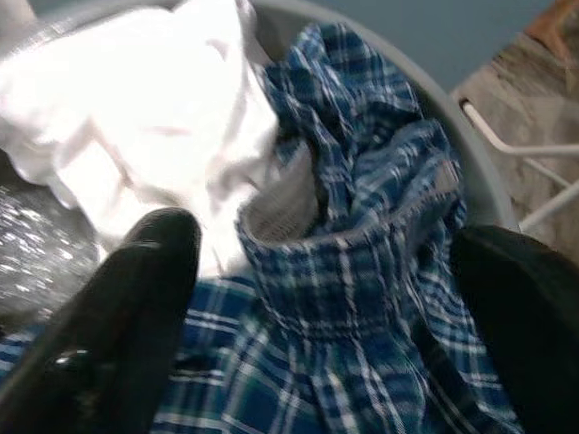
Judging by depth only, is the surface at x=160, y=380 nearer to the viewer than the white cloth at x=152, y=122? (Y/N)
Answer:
Y.
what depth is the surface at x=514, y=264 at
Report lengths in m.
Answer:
0.075 m.
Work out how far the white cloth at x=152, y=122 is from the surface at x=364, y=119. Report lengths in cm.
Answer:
10.9 cm.
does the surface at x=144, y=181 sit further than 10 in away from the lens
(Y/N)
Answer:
N.
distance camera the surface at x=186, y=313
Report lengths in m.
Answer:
0.093 m.
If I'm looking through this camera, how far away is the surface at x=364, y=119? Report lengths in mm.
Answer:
216 mm.
